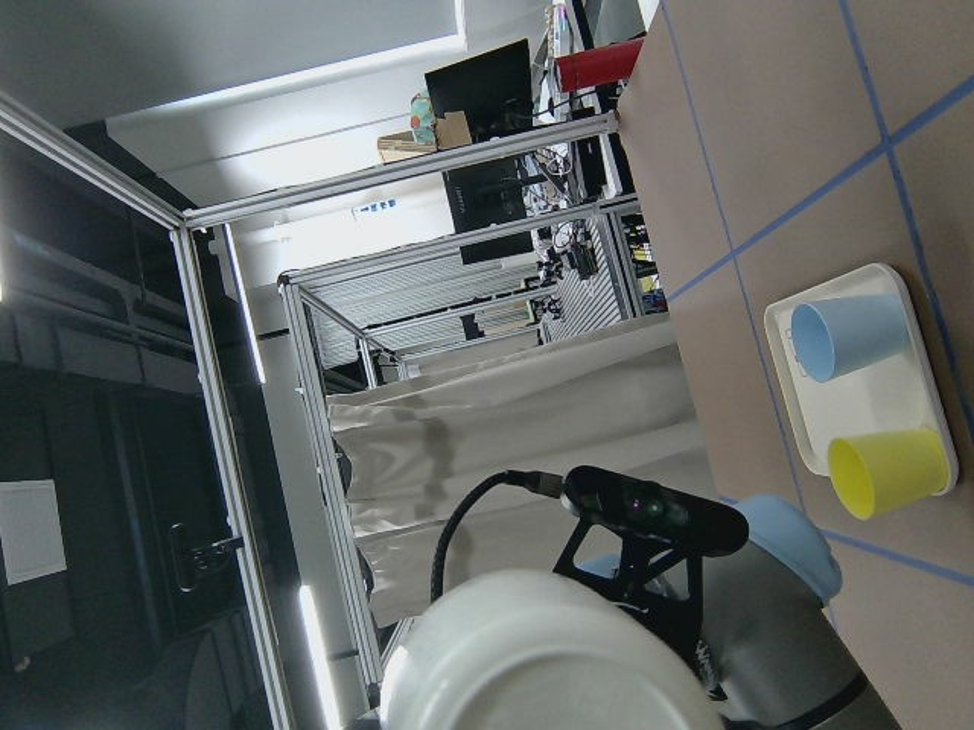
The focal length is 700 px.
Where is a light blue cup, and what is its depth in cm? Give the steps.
Pixel: (846, 333)
Endpoints: (842, 298), (856, 368)
Span in pixels = sqrt((856 - 842)^2 + (368 - 298)^2) = 71 px
True span ≈ 6.5 cm
Depth = focal length * true span / span in pixels = 700 * 6.5 / 71 = 64.1 cm
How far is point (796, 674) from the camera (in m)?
0.388
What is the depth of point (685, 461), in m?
1.915
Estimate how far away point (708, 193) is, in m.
1.051
